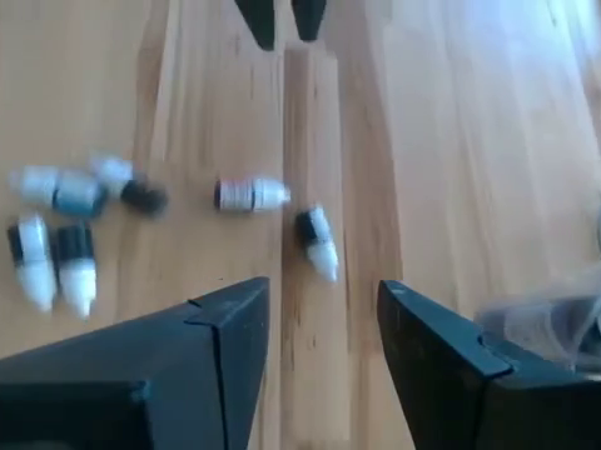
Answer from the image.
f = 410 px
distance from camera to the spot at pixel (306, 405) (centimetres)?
24.3

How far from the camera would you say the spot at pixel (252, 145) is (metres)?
0.284

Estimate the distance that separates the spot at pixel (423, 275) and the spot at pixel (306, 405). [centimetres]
12.3

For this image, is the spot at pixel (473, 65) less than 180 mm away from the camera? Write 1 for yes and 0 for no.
0

